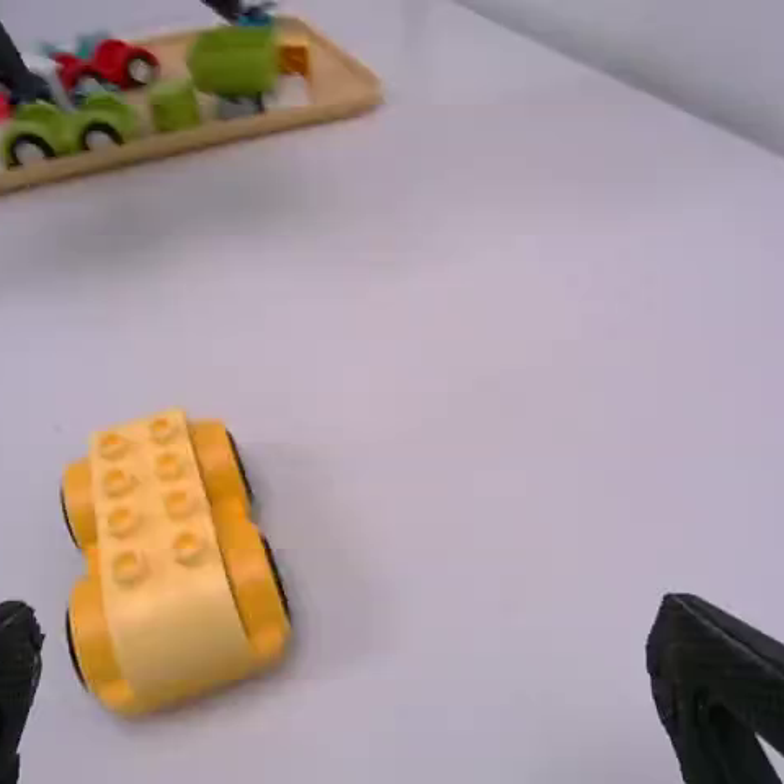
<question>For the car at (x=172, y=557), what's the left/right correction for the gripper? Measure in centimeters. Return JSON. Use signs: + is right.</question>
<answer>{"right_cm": -4.9}</answer>
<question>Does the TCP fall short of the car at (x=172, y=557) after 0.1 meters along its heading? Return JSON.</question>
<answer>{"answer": false}</answer>
